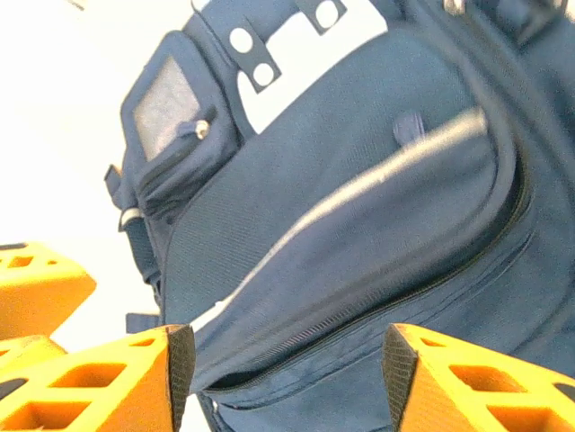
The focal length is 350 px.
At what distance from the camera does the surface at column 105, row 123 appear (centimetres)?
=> 53.5 centimeters
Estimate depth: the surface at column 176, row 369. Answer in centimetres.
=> 8.4 centimeters
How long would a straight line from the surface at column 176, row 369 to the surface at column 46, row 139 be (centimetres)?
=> 67.4 centimeters
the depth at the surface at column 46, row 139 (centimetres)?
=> 60.8 centimeters
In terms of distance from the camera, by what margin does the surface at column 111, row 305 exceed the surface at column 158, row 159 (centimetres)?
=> 13.8 centimeters
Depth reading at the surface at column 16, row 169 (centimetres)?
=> 57.0 centimeters
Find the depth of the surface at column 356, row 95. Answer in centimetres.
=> 21.2 centimeters
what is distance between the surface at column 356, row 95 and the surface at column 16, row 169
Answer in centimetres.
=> 59.8 centimeters
